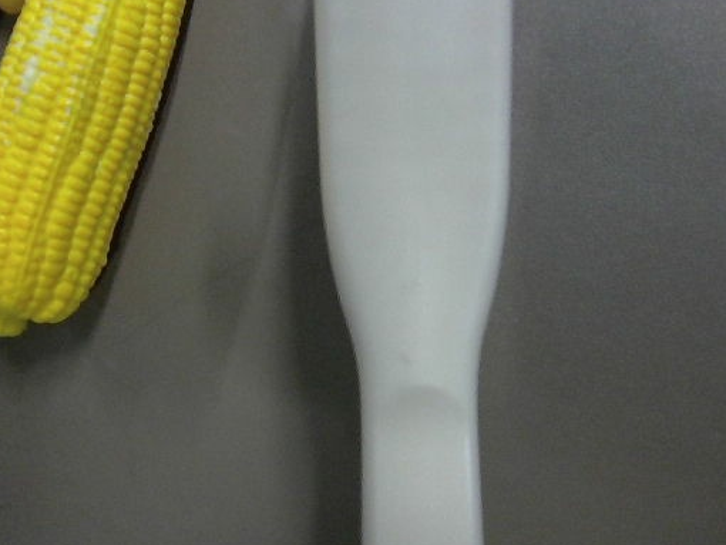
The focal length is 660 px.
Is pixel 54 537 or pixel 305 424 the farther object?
pixel 54 537

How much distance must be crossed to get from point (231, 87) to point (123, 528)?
175mm

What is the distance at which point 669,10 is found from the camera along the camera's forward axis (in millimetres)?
212

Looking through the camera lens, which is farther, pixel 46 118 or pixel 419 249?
pixel 46 118

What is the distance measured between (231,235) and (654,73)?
0.510 ft

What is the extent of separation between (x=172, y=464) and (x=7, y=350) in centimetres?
8.4

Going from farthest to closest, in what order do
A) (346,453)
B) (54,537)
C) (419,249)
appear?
(54,537), (346,453), (419,249)

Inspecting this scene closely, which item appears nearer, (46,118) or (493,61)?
(493,61)

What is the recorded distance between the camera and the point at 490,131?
138 millimetres

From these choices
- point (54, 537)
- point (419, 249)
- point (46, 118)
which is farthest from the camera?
point (54, 537)

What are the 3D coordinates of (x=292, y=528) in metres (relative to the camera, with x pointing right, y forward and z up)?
(-0.026, 0.243, -0.094)

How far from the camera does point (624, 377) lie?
0.716 ft

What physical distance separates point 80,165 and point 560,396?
177 millimetres

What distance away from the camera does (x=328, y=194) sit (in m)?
0.142

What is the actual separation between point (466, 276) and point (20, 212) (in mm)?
151

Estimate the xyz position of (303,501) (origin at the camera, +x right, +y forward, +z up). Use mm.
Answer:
(-21, 241, -83)

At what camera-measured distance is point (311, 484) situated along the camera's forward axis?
0.789ft

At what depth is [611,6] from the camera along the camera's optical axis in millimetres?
215

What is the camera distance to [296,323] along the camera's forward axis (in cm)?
24.0

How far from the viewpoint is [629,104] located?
0.705 feet

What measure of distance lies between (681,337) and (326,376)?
119 mm

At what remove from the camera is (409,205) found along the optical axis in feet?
0.446

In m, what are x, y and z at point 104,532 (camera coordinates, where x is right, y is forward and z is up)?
(-0.101, 0.259, -0.102)
